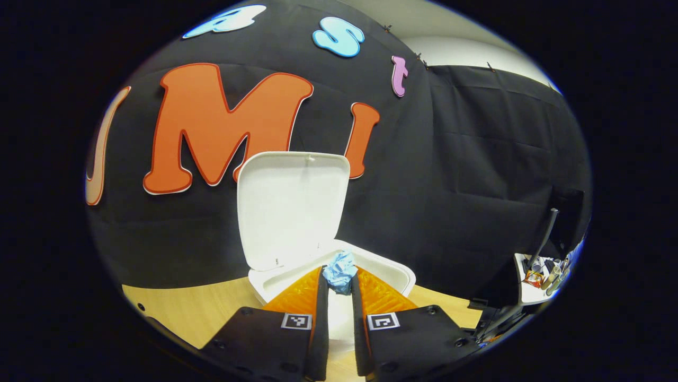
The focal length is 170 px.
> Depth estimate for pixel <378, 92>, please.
57.4 cm
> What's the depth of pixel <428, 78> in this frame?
72.1 cm
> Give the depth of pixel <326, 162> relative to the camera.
26.0 cm
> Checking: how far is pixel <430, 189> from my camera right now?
82.0 cm
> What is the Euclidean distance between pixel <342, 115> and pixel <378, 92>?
26.2 cm
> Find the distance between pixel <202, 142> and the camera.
25.3 cm
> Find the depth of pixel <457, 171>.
70.4 cm
